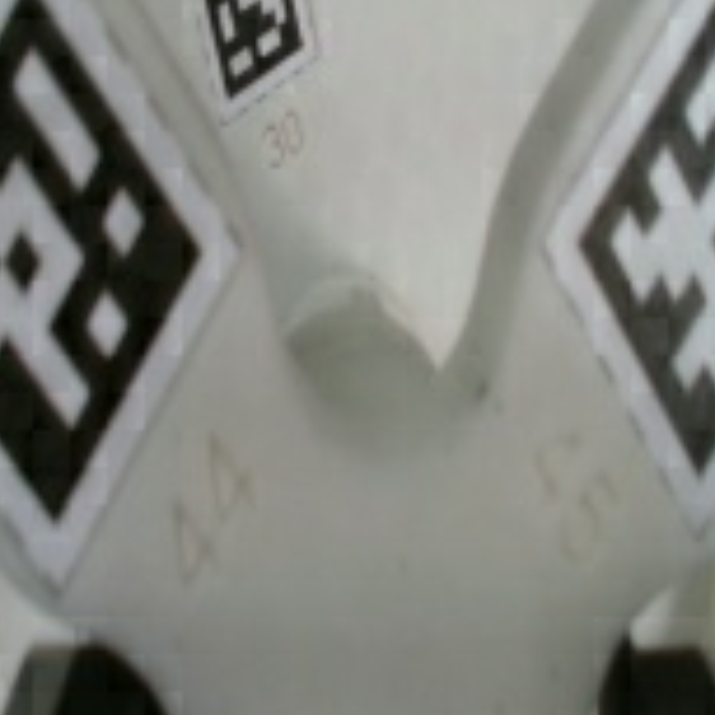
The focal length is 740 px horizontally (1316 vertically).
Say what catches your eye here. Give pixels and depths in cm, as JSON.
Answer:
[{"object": "disc", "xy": [254, 7], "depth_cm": 17.3}]

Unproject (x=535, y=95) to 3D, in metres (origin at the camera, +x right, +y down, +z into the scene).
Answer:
(0.043, -0.035, 0.178)

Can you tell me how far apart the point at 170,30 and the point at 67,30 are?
0.402 ft

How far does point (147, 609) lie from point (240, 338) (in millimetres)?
15

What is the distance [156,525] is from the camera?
61 mm

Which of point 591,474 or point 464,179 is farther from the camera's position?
point 464,179

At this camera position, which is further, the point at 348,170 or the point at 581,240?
the point at 348,170

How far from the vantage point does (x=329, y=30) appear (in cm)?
17.5

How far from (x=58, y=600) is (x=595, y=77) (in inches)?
1.99

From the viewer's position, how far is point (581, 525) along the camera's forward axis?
0.064 metres

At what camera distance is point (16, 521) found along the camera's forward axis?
60 mm

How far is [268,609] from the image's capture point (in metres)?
0.063

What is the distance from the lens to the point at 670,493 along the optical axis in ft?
0.208

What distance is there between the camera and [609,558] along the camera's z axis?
0.064 meters

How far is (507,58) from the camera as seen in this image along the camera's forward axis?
6.97 inches

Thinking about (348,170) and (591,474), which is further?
(348,170)

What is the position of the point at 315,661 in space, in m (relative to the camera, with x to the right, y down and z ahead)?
(-0.004, 0.015, 0.064)
